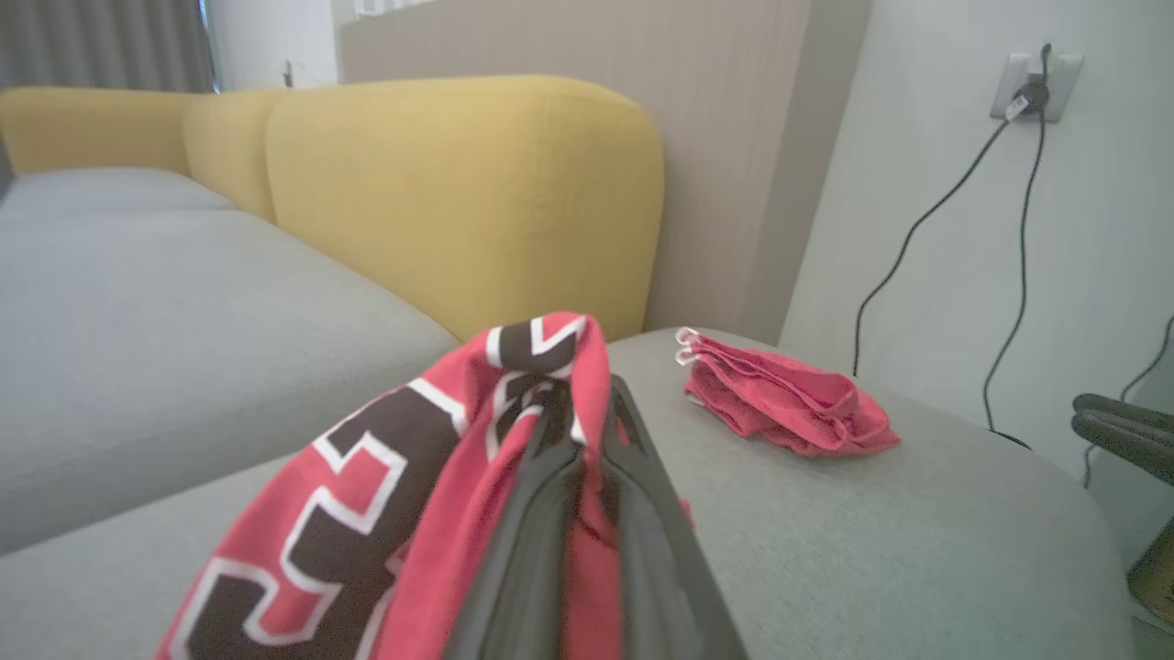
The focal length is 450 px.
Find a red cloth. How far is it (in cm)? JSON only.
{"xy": [780, 400], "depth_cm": 35.6}
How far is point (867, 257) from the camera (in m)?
0.792
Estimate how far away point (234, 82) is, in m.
2.272
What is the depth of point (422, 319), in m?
0.669
